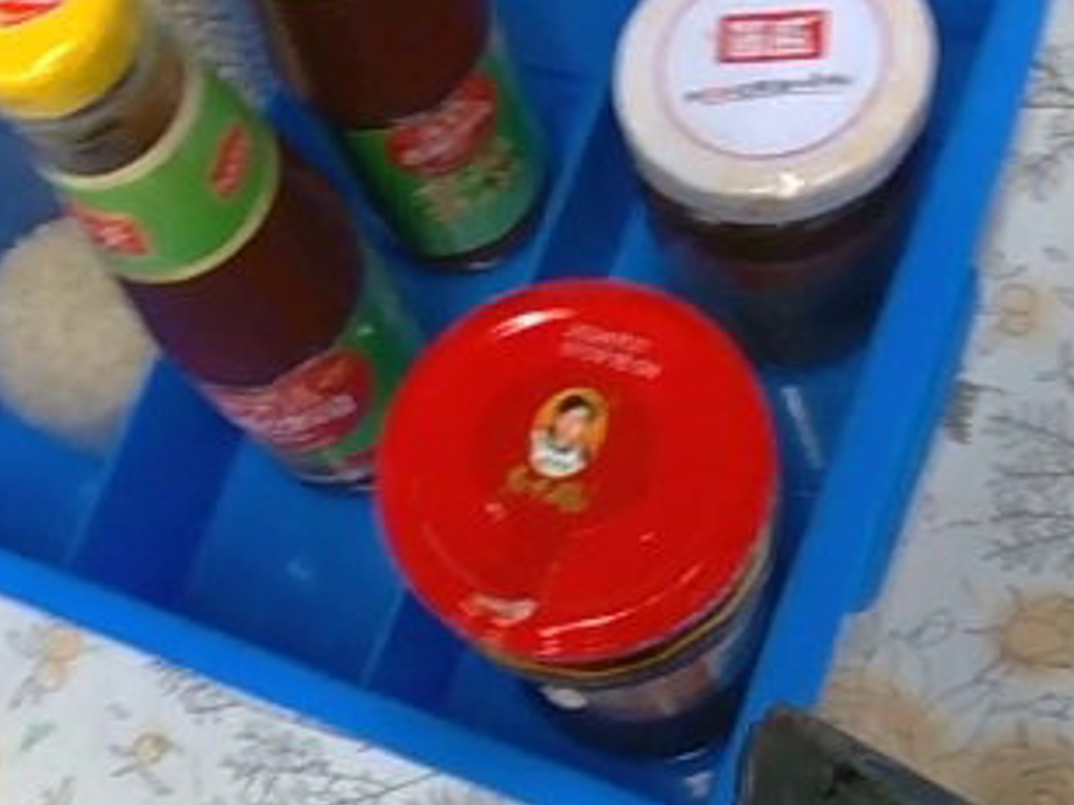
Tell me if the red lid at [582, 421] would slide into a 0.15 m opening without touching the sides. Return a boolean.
true
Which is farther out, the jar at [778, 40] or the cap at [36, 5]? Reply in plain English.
Of the pair the jar at [778, 40] and the cap at [36, 5], the one farther out is the jar.
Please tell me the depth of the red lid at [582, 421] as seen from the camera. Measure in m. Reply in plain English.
The red lid at [582, 421] appears at a camera distance of 0.250 m.
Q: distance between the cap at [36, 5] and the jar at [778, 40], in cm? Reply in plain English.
Taking depth into account, the cap at [36, 5] and the jar at [778, 40] are 15.0 cm apart.
